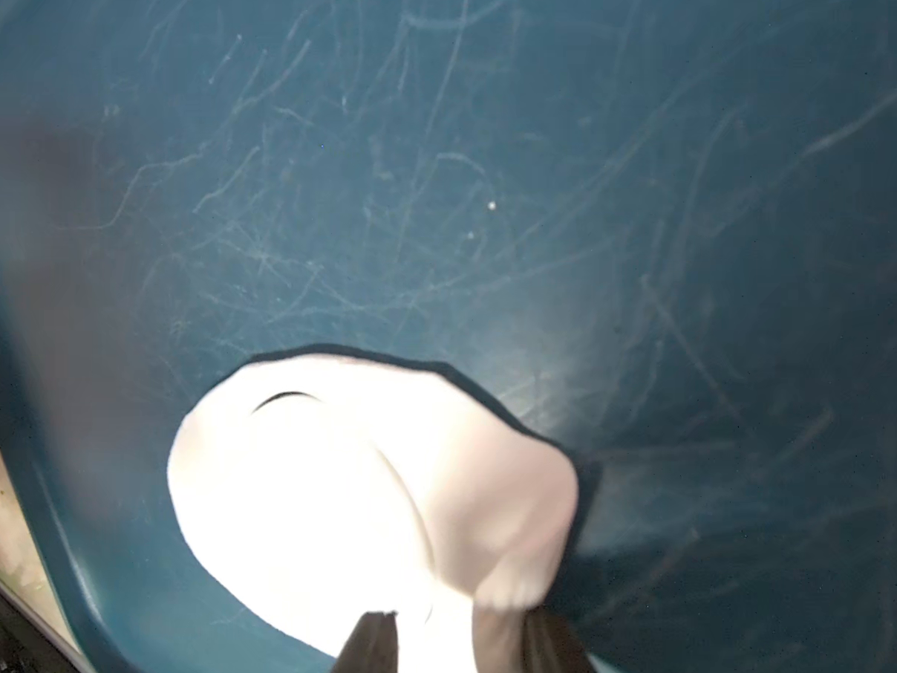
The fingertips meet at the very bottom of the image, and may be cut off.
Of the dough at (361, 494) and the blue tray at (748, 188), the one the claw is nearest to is the dough.
